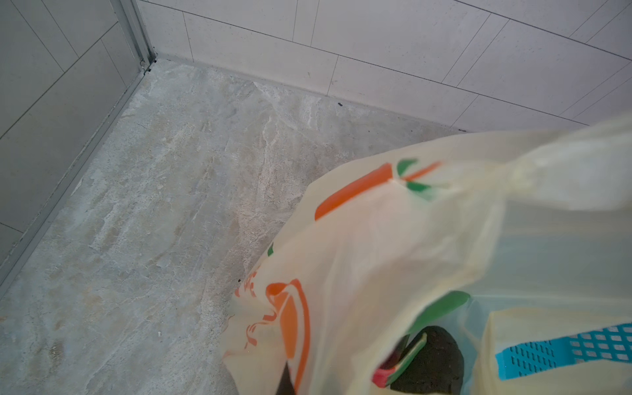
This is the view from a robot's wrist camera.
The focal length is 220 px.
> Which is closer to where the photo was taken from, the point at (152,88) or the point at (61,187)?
The point at (61,187).
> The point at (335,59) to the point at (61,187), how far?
49.5 centimetres.
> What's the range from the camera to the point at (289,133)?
40.8 centimetres.
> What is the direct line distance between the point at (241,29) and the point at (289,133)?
21.7 centimetres.
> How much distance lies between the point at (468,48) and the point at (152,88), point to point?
59.8 centimetres.
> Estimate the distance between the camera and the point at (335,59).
45.7 centimetres.
